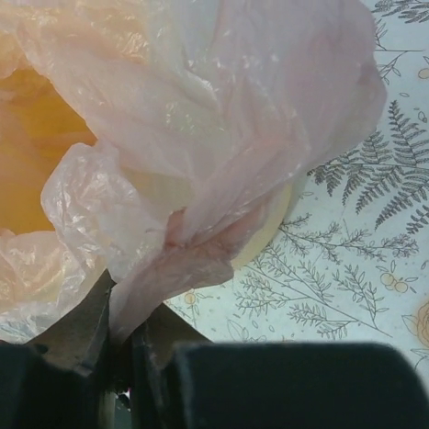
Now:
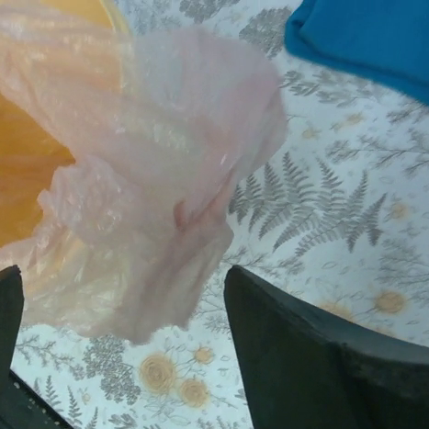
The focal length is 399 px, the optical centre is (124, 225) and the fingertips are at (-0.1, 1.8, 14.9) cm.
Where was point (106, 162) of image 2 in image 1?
[114, 147]
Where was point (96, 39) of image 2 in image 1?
out of view
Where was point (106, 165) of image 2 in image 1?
[113, 152]
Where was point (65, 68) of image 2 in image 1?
[72, 32]
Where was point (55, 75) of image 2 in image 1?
[63, 43]
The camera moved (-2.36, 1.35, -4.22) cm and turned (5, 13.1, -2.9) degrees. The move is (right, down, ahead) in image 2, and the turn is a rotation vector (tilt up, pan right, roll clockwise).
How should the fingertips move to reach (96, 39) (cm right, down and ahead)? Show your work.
In image 1: out of view, so can't triangulate
Depth ≈ 21.7 cm
Right of the camera = (x - centre x) * depth / focal length = (96 - 124) * 21.7 / 399 = -1.5 cm
Down from the camera = (y - centre y) * depth / focal length = (39 - 225) * 21.7 / 399 = -10.1 cm
From the fingertips = (right, down, depth) - fingertips = (-1.5, -10.1, 21.7) - (-0.1, 1.8, 14.9) = (-1.4, -11.9, 6.8) cm
Between the fingers? no
